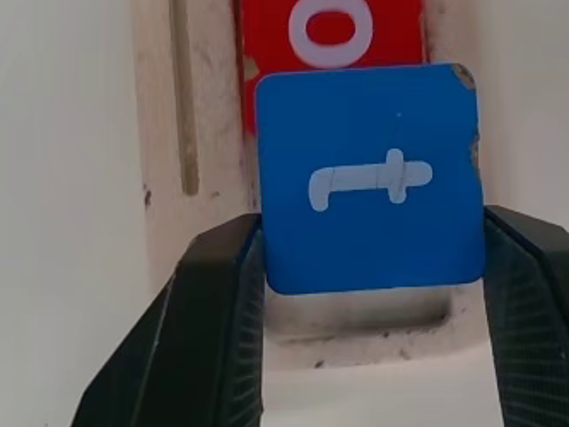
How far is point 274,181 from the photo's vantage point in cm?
9.5

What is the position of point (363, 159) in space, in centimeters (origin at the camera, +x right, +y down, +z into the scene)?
(1.1, -0.7, 9.3)

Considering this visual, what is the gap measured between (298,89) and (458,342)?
51 mm

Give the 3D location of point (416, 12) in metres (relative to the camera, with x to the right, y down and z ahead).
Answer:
(0.023, -0.034, 0.113)

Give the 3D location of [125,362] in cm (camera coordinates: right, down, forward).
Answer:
(-1.5, 1.5, 6.9)

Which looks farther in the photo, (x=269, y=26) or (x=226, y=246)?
(x=269, y=26)

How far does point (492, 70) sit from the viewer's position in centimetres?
12.6

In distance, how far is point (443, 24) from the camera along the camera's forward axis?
11.7 centimetres

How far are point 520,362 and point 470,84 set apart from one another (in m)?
0.038

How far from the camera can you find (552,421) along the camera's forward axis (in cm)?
6.9

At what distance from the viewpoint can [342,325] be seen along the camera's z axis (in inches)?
4.63

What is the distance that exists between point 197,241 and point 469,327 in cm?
5.1

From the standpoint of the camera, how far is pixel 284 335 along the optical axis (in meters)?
0.120

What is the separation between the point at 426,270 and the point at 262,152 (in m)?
0.028

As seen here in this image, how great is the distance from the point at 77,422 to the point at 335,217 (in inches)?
1.70

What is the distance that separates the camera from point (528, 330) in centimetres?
7.6

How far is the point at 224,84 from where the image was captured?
12.0 cm

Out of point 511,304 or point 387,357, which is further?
point 387,357

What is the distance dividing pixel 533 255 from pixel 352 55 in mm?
53

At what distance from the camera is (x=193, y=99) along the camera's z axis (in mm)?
121
